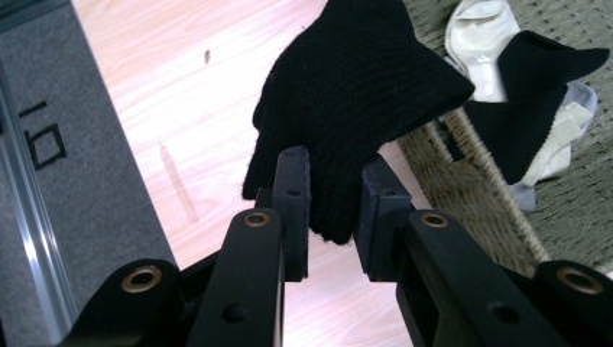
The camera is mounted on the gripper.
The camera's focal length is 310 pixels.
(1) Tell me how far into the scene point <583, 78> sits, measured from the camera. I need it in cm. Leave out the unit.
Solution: 29.9
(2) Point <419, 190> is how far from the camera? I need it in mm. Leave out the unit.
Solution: 296
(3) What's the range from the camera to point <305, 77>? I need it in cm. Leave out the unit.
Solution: 11.2
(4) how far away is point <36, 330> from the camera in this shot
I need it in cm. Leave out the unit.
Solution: 93.0
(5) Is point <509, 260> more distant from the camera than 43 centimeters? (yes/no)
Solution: no
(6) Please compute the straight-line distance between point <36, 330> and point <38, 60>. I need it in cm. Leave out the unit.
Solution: 86.5
